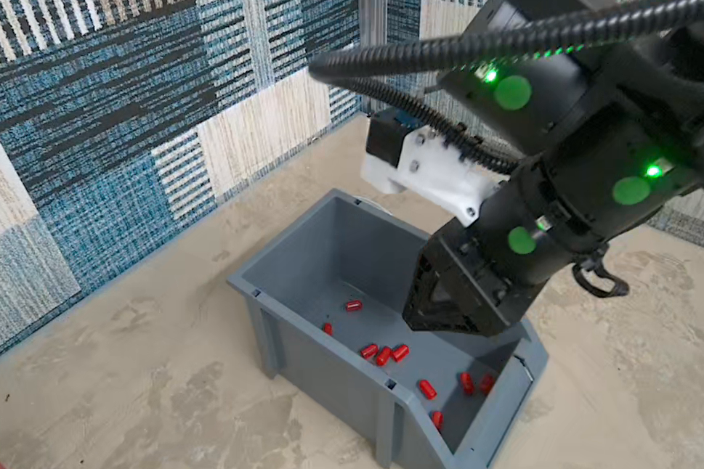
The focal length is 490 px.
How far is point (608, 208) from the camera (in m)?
0.234
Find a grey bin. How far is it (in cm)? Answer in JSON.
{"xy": [344, 256], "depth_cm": 55.8}
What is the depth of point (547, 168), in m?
0.248
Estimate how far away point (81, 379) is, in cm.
49.4
